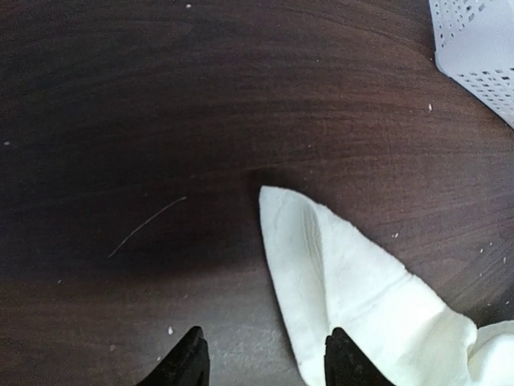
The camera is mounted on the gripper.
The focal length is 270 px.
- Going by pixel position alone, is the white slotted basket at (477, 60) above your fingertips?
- yes
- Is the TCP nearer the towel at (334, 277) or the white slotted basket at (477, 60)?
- the towel
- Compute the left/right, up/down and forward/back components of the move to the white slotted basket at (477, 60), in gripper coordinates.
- right 6.4 inches; up 5.0 inches; forward 4.5 inches
